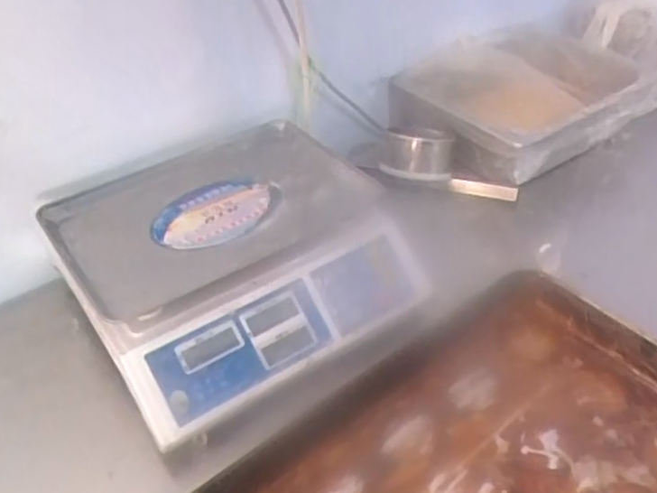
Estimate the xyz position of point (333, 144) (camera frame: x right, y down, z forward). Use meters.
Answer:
(0.008, -0.167, 1.094)

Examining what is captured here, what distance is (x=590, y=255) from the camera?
869 mm

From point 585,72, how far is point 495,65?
17.8 centimetres

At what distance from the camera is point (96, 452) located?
67.1cm

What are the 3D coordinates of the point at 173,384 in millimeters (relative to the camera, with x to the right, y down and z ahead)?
(-148, 132, 650)

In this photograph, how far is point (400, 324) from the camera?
0.747 m

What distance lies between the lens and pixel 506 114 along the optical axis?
1099mm

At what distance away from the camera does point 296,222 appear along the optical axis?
76.2cm

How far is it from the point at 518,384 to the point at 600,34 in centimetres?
75.2

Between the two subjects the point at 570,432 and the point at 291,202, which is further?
the point at 291,202

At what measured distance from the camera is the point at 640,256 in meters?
0.876

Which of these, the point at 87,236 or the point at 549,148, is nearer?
the point at 87,236

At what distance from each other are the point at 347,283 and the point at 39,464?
35.5 centimetres

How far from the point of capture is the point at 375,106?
3.339 ft

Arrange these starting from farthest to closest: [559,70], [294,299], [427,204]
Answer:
[559,70] → [427,204] → [294,299]

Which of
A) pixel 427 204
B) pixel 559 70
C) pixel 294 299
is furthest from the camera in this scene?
pixel 559 70

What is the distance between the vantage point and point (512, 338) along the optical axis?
74.5 cm

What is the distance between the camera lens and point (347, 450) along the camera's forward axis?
0.657m

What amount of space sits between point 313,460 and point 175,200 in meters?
0.349

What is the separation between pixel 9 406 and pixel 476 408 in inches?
18.96

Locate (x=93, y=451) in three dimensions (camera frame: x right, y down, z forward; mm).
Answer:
(-231, 202, 671)

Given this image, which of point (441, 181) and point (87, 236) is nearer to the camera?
point (87, 236)

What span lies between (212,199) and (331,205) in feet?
0.472
